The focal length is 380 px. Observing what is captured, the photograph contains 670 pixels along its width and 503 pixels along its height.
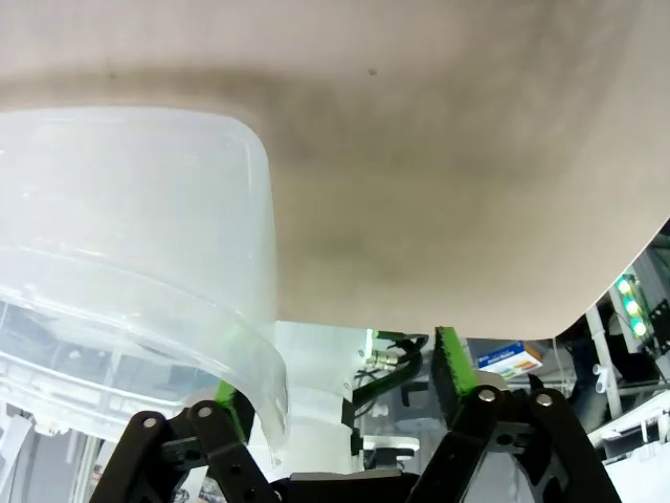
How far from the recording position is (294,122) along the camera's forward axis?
0.142 m

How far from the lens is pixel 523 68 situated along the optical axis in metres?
0.115

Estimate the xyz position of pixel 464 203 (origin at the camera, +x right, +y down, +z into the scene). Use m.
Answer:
(0.058, -0.025, 0.170)

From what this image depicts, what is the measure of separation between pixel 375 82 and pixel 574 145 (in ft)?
0.293

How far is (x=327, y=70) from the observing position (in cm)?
12.4

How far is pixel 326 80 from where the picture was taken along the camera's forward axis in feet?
0.418

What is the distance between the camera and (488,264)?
0.204 m

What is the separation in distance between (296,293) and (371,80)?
14.7cm

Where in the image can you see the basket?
(137, 210)

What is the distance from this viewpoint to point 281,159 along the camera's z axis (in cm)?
15.8

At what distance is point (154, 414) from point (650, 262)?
5.416 ft

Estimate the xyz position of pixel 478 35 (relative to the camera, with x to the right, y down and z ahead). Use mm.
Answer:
(47, -76, 108)

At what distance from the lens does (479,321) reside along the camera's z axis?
10.03 inches

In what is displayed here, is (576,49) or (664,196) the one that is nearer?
(576,49)

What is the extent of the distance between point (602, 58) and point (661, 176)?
81 millimetres

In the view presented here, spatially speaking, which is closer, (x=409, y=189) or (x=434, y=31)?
(x=434, y=31)

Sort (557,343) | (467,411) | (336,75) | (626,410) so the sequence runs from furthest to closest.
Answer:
(557,343) > (626,410) > (336,75) > (467,411)

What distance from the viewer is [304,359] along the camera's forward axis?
13.35 inches
